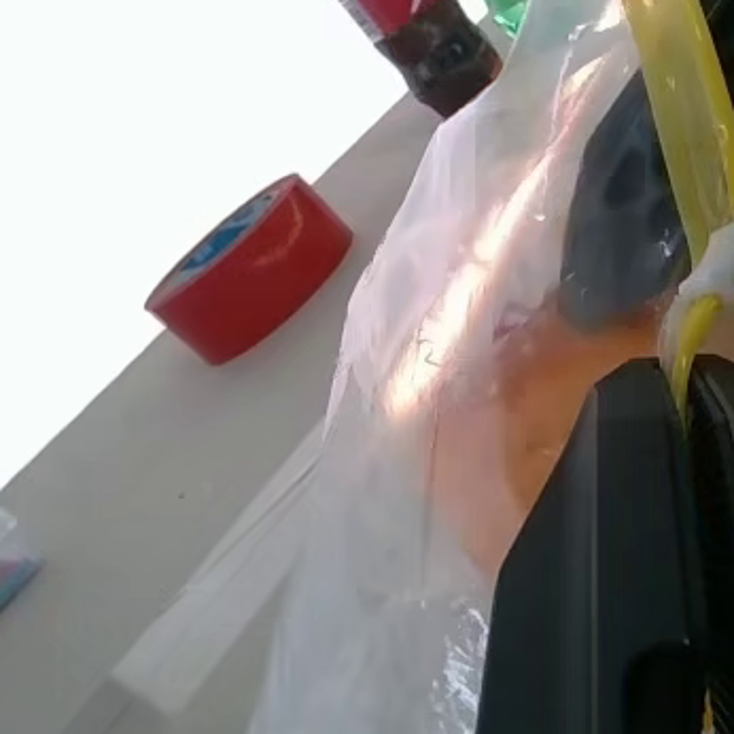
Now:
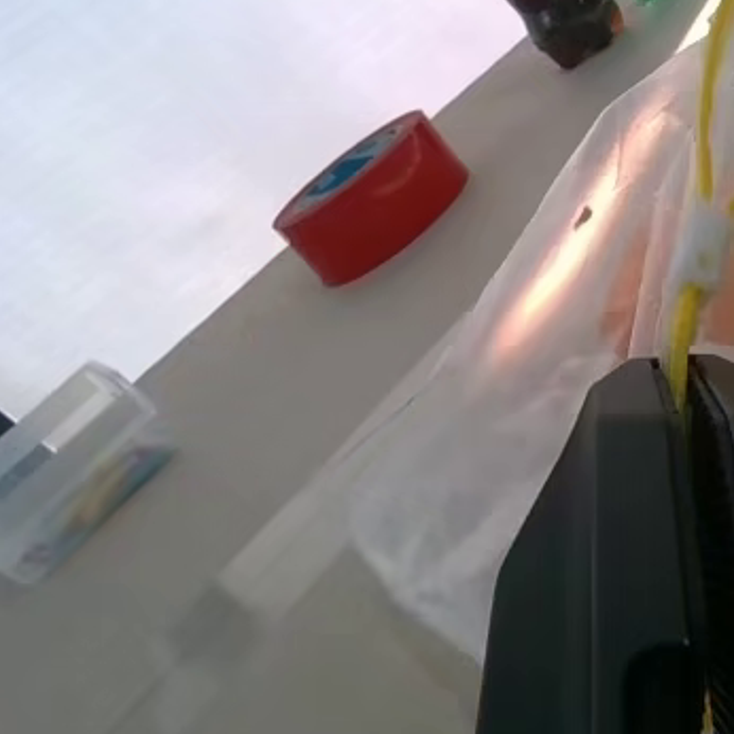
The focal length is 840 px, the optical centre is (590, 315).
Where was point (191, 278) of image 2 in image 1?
[71, 366]
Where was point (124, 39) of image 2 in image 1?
out of view
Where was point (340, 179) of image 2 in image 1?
[217, 249]
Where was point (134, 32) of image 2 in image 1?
out of view
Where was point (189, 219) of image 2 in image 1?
[64, 303]
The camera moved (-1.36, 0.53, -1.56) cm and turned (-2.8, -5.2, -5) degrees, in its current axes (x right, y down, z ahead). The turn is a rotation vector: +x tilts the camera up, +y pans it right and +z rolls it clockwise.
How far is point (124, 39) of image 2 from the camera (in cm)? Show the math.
In image 1: out of view, so can't triangulate
Depth by eye ≈ 71.1 cm
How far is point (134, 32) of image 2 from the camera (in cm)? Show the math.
In image 1: out of view, so can't triangulate
Depth by eye ≈ 71.4 cm
